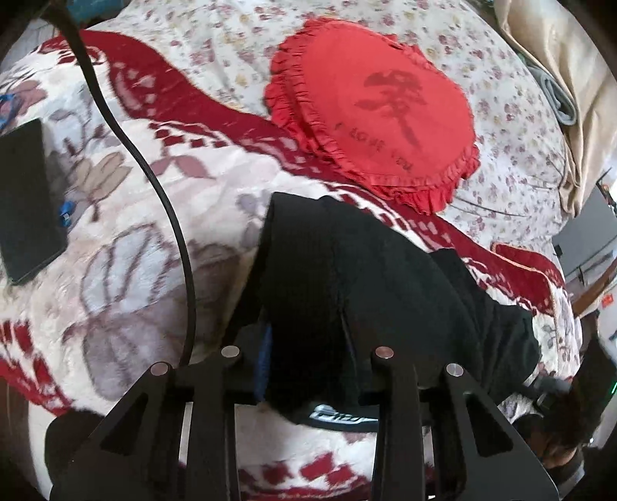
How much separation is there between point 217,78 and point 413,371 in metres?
0.495

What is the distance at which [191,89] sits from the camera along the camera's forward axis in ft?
0.942

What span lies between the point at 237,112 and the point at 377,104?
0.721 ft

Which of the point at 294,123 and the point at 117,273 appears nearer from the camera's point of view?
the point at 117,273

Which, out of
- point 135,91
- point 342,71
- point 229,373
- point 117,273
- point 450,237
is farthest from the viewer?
point 450,237

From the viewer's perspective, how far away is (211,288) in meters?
0.154

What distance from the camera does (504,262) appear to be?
465 mm

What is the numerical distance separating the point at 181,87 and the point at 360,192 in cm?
33.0

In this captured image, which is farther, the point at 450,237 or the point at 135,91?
the point at 450,237

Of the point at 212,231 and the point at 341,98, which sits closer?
the point at 212,231

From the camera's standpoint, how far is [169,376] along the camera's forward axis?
6.0 centimetres

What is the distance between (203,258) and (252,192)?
84 mm

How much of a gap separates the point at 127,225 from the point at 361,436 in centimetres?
26.1

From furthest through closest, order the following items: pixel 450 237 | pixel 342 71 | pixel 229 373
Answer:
pixel 450 237
pixel 342 71
pixel 229 373

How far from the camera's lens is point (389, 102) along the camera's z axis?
292mm

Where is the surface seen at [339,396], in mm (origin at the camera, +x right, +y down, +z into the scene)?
(20, 92, 128)

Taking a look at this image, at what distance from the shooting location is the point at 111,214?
0.149m

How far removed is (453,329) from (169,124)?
42.9 centimetres

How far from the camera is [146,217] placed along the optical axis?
165 mm

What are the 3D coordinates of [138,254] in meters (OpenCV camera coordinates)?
(-0.128, 0.002, 0.145)

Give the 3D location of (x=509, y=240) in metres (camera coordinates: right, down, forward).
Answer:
(0.639, -0.033, 0.554)

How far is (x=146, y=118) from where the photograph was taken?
0.235 m

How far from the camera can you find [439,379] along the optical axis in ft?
0.207
